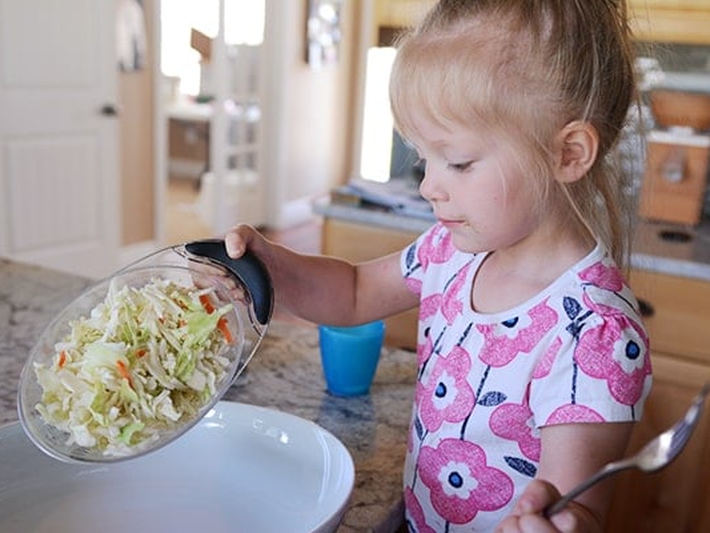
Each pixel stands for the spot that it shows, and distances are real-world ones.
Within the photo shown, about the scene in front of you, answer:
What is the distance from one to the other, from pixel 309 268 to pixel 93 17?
10.8 ft

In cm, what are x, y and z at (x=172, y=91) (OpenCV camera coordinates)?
(-168, -162, 764)

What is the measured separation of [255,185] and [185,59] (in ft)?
6.99

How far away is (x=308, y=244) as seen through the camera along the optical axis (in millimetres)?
5550

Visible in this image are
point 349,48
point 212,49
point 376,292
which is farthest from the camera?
point 349,48

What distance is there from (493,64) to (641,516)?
53.5 inches

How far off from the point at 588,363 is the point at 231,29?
16.4ft

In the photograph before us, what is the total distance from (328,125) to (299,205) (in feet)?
2.34

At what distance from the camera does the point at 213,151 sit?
540cm

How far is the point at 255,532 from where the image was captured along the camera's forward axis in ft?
2.42

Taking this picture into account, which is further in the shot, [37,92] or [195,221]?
[195,221]

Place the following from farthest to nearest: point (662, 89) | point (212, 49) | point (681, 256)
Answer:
point (212, 49)
point (662, 89)
point (681, 256)

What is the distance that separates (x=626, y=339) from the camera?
731mm

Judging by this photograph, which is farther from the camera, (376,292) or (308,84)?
(308,84)

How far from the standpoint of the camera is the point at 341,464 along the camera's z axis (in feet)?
2.44

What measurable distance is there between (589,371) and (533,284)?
0.13 m

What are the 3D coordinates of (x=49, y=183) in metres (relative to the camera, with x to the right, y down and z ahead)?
(-1.41, -0.39, 3.84)

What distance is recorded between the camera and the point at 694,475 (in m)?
1.74

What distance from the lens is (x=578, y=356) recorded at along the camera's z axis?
29.0 inches

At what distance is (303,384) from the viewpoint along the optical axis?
3.51 feet

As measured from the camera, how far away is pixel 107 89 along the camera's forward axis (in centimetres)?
402

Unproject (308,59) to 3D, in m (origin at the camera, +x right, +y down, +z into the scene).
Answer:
(-0.33, -1.48, 5.91)
